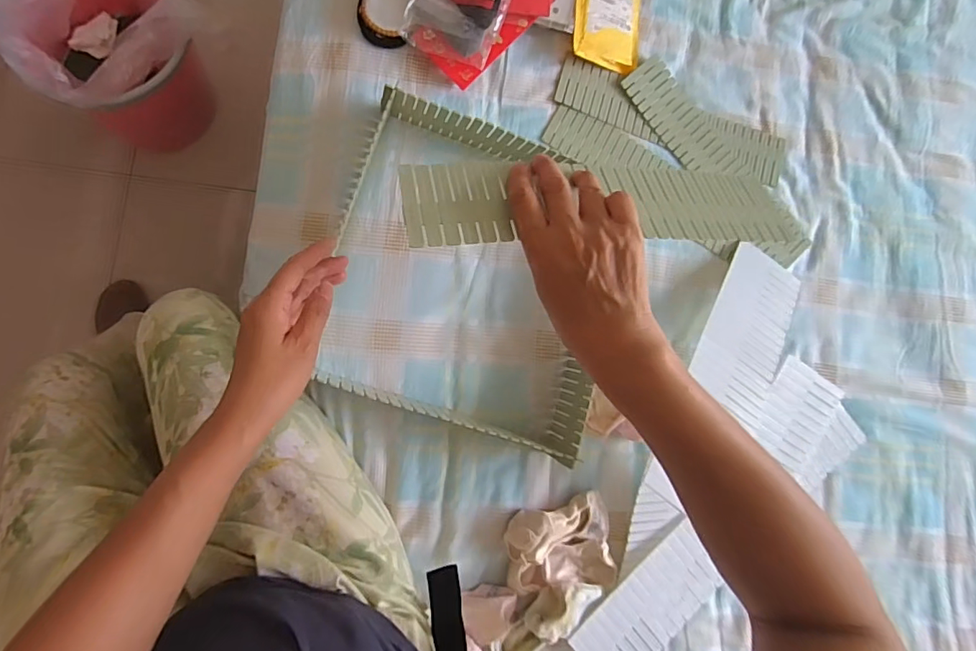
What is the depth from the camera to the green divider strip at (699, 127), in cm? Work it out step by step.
Edges: (621, 80), (779, 182)
Real size across the view ≈ 24.2 cm
Size in pixels = sqrt((779 - 621)^2 + (182 - 80)^2) = 188 px
Focal length ≈ 500 px
Depth = focal length * real size / size in pixels = 500 * 24.2 / 188 = 64.4 cm
